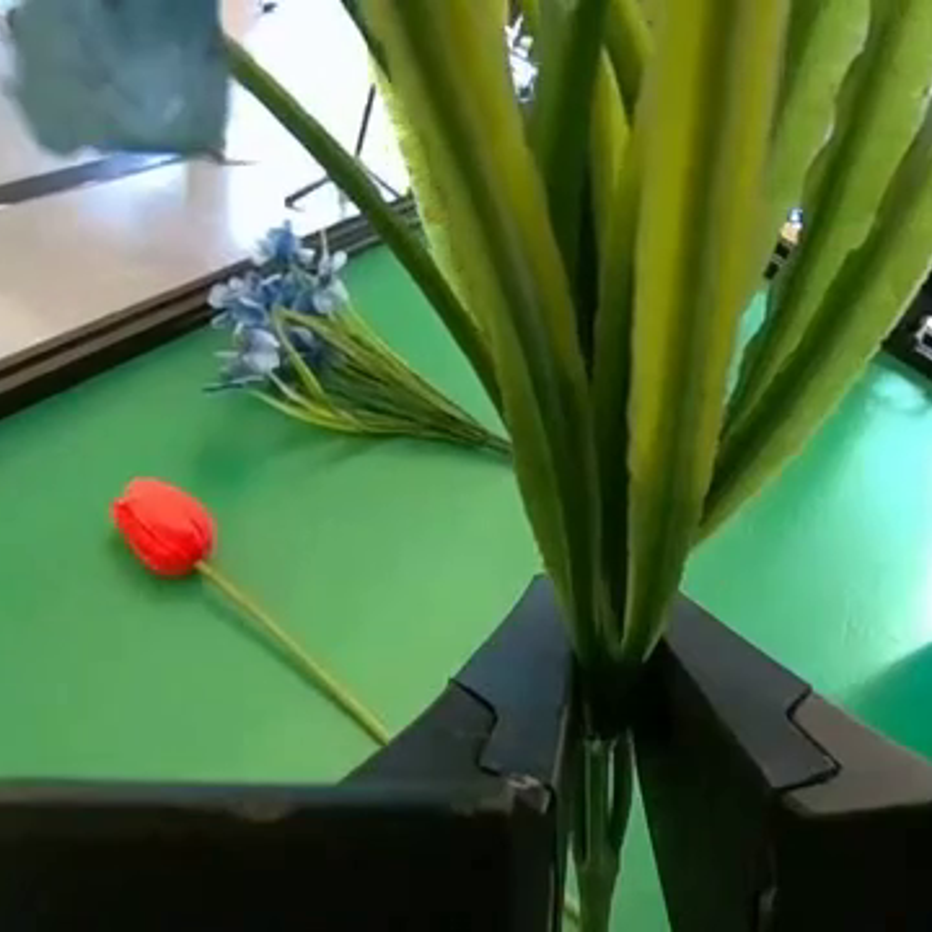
the red tulip at pixel (166, 526) how wide
Answer in a sentence.
=> The red tulip at pixel (166, 526) measures 5cm across.
